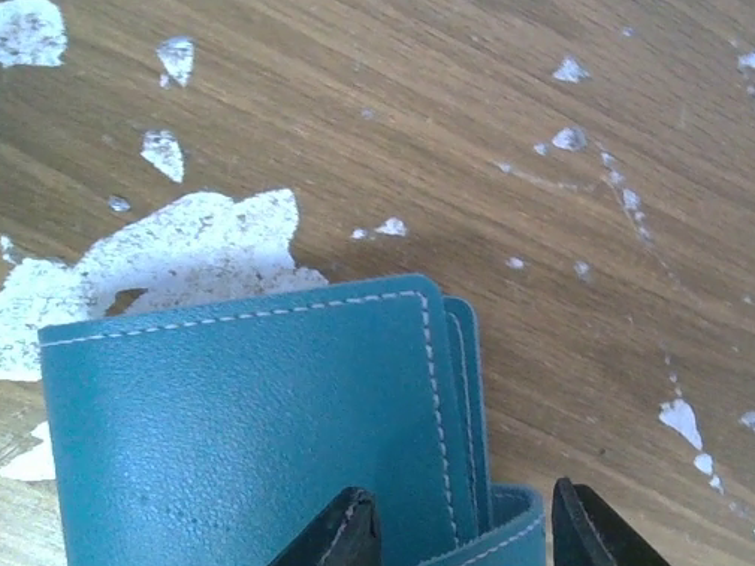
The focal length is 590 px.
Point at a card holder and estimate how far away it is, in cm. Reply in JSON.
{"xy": [211, 424], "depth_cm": 9.7}
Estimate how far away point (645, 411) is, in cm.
13.5
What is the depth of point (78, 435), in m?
0.10
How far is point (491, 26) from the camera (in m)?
0.13
